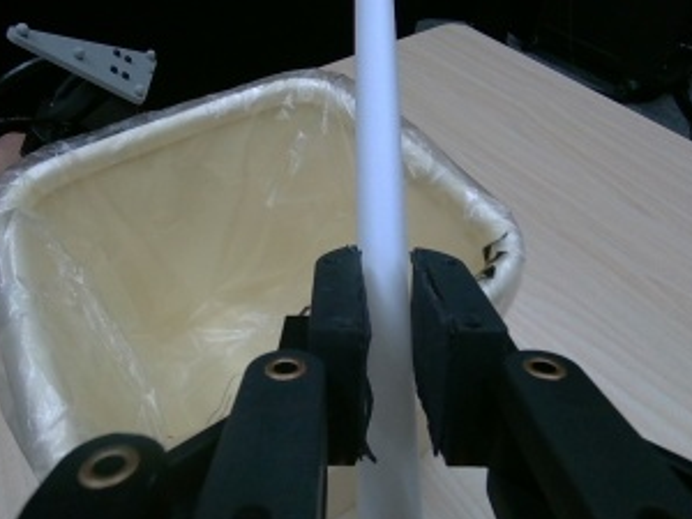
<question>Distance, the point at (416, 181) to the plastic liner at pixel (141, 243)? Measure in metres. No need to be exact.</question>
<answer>About 0.14 m.</answer>
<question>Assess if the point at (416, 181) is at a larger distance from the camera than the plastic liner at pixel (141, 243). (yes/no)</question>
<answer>No.</answer>
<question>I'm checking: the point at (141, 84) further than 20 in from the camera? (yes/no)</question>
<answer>No.</answer>
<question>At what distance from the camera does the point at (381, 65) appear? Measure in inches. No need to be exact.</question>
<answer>The depth is 6 in.</answer>
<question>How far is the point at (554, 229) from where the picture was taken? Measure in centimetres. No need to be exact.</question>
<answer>Looks like 38 cm.</answer>
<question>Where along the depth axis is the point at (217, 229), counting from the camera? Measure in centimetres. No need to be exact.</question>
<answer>Close to 27 cm.</answer>
